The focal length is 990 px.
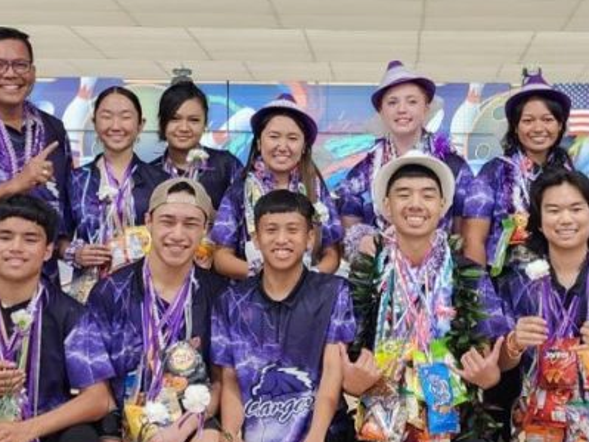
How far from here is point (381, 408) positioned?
226 cm

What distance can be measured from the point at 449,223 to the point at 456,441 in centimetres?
58

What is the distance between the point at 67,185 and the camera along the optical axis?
299 centimetres

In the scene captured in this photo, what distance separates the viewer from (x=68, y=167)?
3.03m

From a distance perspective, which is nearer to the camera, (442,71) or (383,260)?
(383,260)

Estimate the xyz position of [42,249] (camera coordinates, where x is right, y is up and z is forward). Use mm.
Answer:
(-586, -65, 2442)

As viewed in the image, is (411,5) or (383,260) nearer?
(383,260)

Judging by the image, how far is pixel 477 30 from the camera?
696 cm

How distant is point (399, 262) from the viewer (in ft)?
7.67

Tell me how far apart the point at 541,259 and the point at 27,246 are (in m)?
1.21

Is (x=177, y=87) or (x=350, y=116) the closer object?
(x=177, y=87)

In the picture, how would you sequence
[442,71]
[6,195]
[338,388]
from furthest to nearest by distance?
[442,71] → [6,195] → [338,388]

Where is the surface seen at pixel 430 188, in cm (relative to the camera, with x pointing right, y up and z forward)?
(32, 8, 231)

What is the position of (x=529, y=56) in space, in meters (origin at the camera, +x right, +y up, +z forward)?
(2.05, 1.43, 8.48)

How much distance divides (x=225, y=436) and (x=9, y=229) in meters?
0.69

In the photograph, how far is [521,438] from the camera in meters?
2.41

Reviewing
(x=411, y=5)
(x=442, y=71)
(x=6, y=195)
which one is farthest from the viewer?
(x=442, y=71)

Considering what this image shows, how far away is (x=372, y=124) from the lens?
10830 millimetres

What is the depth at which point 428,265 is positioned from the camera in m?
2.32

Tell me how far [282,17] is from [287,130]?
13.7ft

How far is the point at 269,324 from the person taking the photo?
234 centimetres

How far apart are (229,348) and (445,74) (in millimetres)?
7766

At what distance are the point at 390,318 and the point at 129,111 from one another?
110cm
